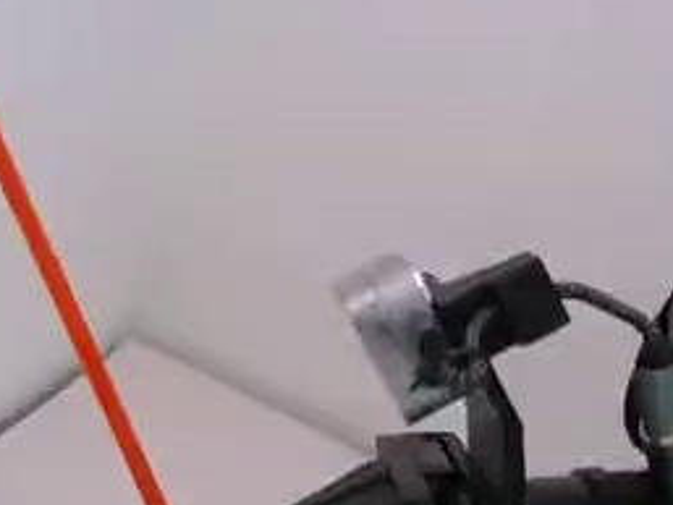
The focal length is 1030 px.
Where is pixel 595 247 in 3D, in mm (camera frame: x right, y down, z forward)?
(236, -3, 938)

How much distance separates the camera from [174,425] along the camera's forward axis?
37.47 inches

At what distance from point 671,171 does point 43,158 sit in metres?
0.53

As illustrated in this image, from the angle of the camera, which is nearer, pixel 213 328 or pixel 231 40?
pixel 231 40

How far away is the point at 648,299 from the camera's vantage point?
935 mm

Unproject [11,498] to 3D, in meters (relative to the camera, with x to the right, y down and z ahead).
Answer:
(-0.251, 0.190, 0.773)

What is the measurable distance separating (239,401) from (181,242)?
17.2cm

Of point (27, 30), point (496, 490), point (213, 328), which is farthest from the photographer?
point (213, 328)

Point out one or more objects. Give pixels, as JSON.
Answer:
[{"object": "tie", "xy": [61, 294]}]

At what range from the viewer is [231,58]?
986mm

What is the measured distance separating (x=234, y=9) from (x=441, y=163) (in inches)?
9.36

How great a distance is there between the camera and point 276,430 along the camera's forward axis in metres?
1.01

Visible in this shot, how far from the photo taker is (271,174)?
100.5cm

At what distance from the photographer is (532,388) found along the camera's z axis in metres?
0.98

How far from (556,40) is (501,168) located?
0.393 ft

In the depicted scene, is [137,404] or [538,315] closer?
[538,315]

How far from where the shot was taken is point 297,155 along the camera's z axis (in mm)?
993

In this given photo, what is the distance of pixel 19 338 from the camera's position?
0.84m
